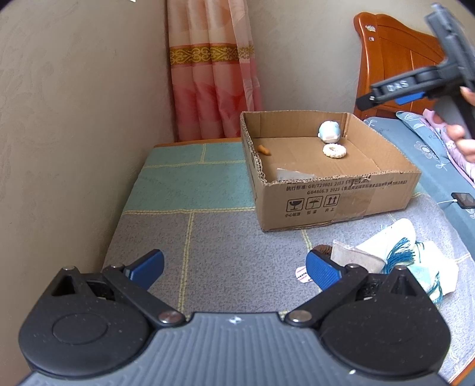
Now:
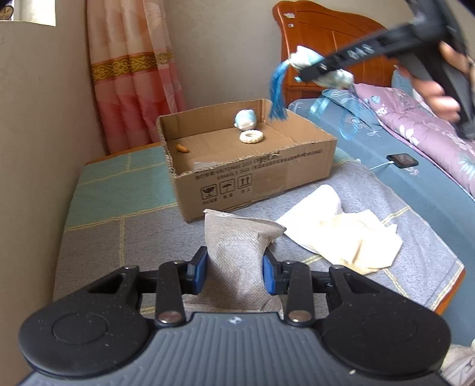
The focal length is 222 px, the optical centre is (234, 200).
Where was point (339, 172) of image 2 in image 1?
[414, 206]
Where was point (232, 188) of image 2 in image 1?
[318, 205]
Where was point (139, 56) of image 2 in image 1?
[220, 46]
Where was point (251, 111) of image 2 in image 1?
[336, 124]
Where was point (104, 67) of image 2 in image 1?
[183, 51]
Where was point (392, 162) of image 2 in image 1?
[455, 201]
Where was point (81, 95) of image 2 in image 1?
[157, 76]
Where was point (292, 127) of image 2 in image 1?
[375, 149]
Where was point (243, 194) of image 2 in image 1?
[326, 213]
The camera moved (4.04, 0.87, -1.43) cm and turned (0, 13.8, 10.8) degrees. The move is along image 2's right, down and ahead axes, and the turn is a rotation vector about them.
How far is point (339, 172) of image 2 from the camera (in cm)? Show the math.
Same point in image 1: (414, 206)
Lens distortion: too large to triangulate
Depth by eye ~ 37.8 cm
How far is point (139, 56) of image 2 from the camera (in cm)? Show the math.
Same point in image 1: (220, 46)
Lens distortion: too large to triangulate
Depth by eye ~ 57.9 cm
